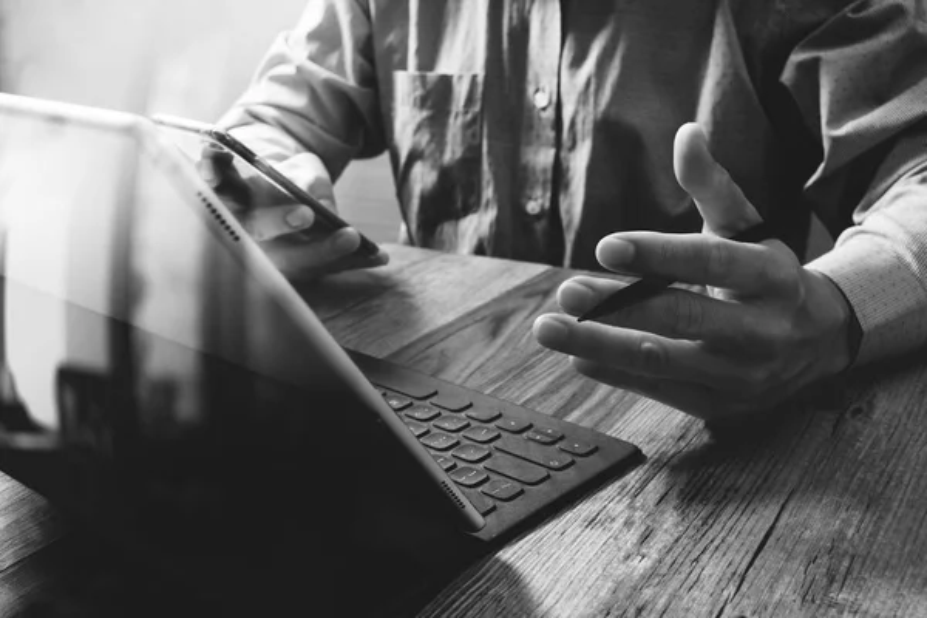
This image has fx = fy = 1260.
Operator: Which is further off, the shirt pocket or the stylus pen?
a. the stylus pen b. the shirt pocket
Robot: b.
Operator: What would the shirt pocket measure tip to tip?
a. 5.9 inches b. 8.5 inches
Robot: a.
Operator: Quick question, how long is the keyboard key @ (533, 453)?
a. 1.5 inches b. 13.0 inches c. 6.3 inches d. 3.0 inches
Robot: a.
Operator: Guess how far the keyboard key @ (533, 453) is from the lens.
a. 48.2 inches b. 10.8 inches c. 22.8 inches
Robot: c.
